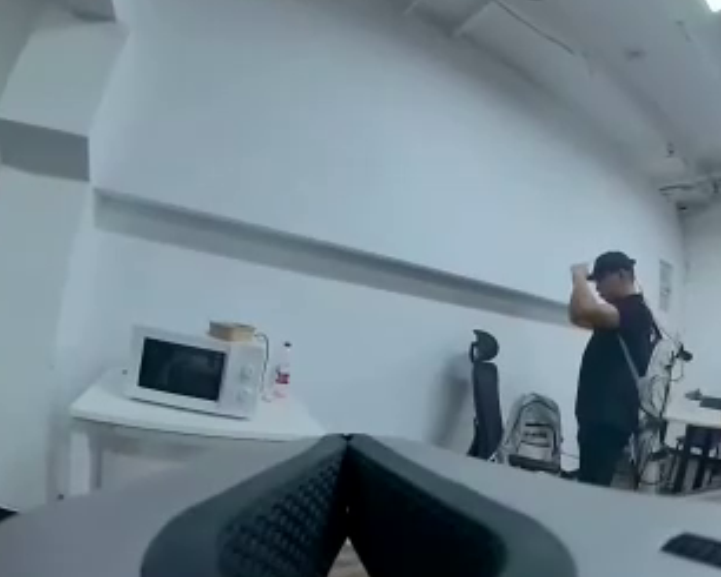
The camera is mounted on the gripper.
What's the spatial distance between the point at 126,255 and the point at 512,114? Give it in cm. No need to be exact. Spell it out.
Two hundred fifty centimetres

What's the spatial distance between the point at 236,370 and the point at 604,130? Give it in cm. No need to be exact. Spell it out.
Three hundred forty-nine centimetres

What's the spatial distance between the point at 642,340 and the point at 100,272? Give it in cm. No need to be exact. Spell it out.
Two hundred fifty centimetres

The point at 512,114 is how far from the camera? Give it in cm. No need to be exact. Spell it out.
Two hundred twenty-one centimetres

From the viewpoint of this shot, is the point at 236,370 under 50 centimetres away? (yes/no)
No

how far away is the point at 604,130 from the camera in this shot
Give it in cm. No need to be exact. Spell it out.
Two hundred sixty-nine centimetres

